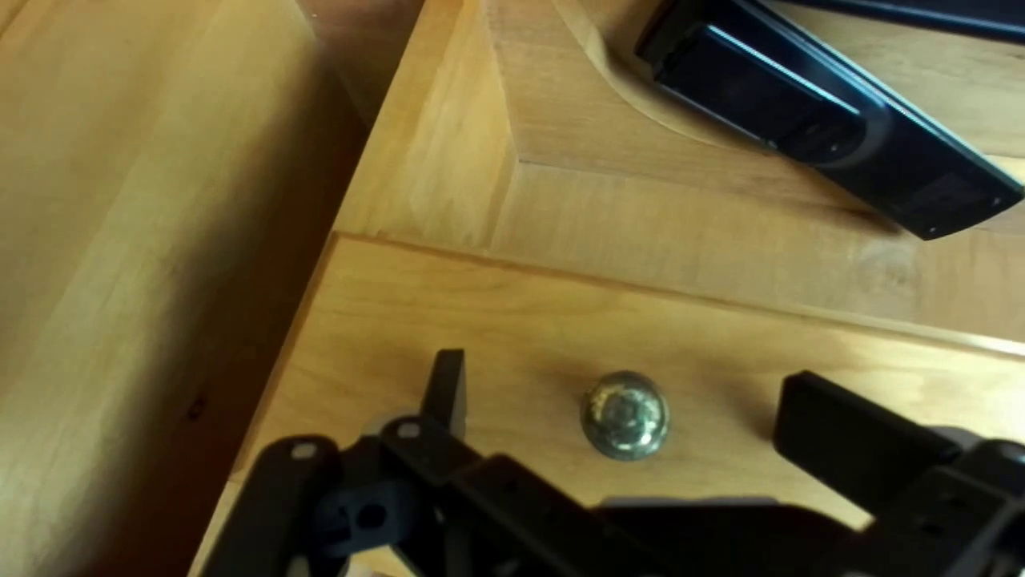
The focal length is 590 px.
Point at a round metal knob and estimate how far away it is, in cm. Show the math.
Position in the image: (625, 407)
Endpoints: (580, 415), (669, 415)
Apparent span = 669 - 580 = 89 px
Physical span ≈ 2.1 cm
Depth = focal length × physical span / apparent span = 590 × 2.1 / 89 = 13.9 cm
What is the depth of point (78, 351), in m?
0.218
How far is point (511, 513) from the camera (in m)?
0.085
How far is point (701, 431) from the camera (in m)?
0.151
